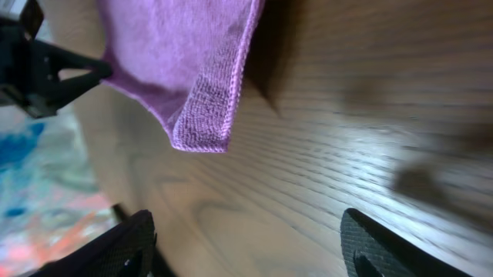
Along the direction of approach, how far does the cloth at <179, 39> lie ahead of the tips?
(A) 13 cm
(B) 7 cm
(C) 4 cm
A
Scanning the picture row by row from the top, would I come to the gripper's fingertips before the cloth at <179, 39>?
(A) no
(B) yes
A
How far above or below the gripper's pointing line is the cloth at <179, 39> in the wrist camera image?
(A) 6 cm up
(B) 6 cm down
A
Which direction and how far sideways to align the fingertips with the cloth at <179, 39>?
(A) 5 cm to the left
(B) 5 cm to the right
A
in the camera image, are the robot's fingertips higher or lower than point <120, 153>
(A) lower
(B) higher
A
